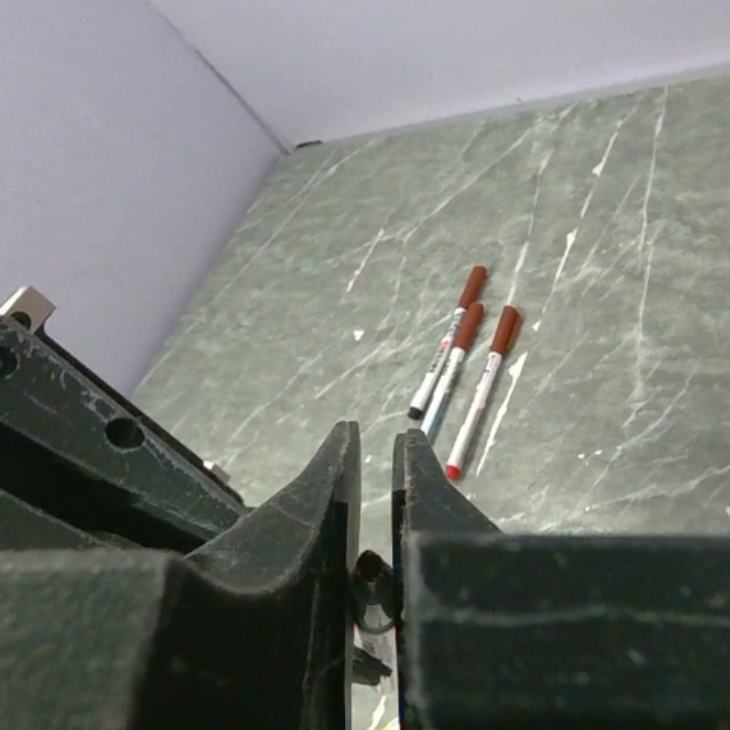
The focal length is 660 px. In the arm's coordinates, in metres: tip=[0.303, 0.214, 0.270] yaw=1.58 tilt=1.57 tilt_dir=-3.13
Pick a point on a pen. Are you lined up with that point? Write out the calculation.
Pen: at (508, 326)
Where the gripper would land if lowered vertically: (687, 694)
Error right in the image ≈ -0.062 m
Error up in the image ≈ 0.261 m
Image right, in the arm's axes = (cos(yaw), sin(yaw)) = (cos(1.58), sin(1.58)) = (-0.009, 1.000)
Image up, in the arm's axes = (-sin(yaw), cos(yaw)) = (-1.000, -0.009)
Move = error right × image right + error up × image up = -0.062 × (-0.009, 1.000) + 0.261 × (-1.000, -0.009) = (-0.260, -0.064) m
Goal = tip + move = (0.303, 0.214) + (-0.260, -0.064) = (0.043, 0.150) m
Distance to move = √((-0.260)² + (-0.064)²) = 0.268 m
Lined up (within 0.02 m)? 0.268 ≥ 0.02, so no
